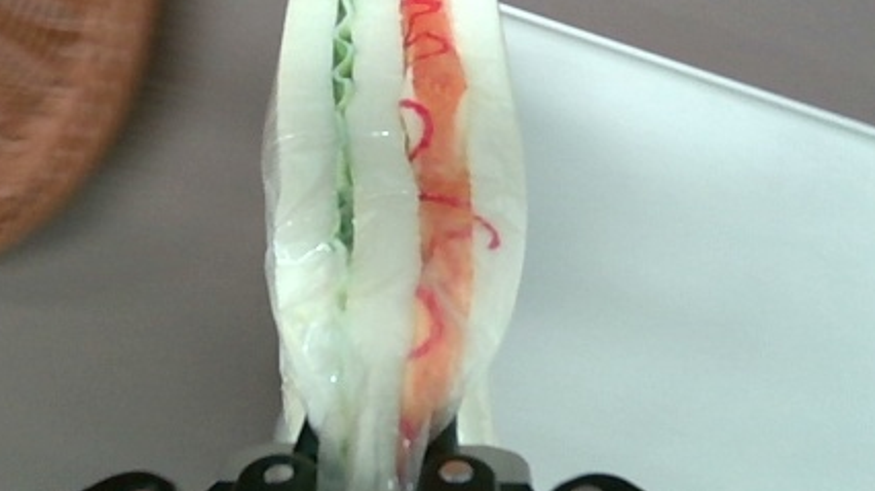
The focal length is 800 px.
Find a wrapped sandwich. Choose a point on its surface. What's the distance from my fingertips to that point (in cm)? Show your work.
Where the fingertips would meet: at (392, 410), depth ≈ 16.3 cm
Wrapped sandwich: at (389, 247), depth ≈ 13.8 cm
Forward = object depth − fingertip depth = 13.8 − 16.3 = -2.5 cm
Right of the fingertips ≈ 0.1 cm
Down from the fingertips ≈ -3.6 cm
Total distance = √(forward² + right² + down²) = √((-2.5)² + 0.1² + (-3.6)²) = 4.4 cm
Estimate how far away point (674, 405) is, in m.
0.403
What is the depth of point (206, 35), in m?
0.361
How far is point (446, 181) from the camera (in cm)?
14.6
